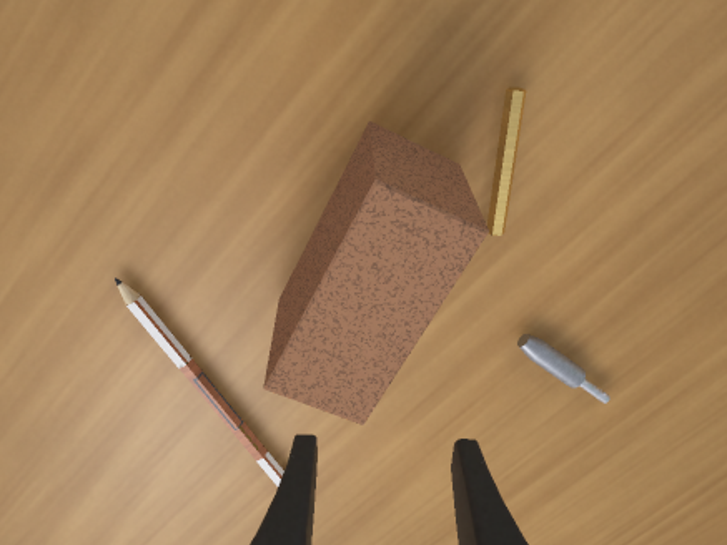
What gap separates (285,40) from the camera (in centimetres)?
19.9

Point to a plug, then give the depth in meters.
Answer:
(559, 366), 0.251 meters

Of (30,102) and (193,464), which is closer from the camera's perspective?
(30,102)

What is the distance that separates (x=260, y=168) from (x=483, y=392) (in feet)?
0.422

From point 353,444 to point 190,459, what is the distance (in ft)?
0.234

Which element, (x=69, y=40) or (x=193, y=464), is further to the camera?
(x=193, y=464)

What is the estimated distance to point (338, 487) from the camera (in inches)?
11.54

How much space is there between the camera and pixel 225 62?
20.2 centimetres

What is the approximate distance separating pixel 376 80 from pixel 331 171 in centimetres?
3.4

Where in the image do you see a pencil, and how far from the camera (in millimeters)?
[198, 381], 254 millimeters

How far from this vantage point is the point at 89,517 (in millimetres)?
299

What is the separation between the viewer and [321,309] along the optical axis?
184mm

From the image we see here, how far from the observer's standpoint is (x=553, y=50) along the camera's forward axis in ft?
0.665

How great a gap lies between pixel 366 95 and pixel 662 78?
0.308 ft

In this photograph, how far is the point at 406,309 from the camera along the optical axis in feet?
0.605

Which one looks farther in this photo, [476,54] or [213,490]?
[213,490]

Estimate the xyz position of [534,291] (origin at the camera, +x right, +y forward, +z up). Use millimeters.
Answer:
(64, 245, -7)

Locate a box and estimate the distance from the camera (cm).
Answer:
[373,274], 17.9 cm

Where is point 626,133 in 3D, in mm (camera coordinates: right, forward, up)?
(87, 216, 46)

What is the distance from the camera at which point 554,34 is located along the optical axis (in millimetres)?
200
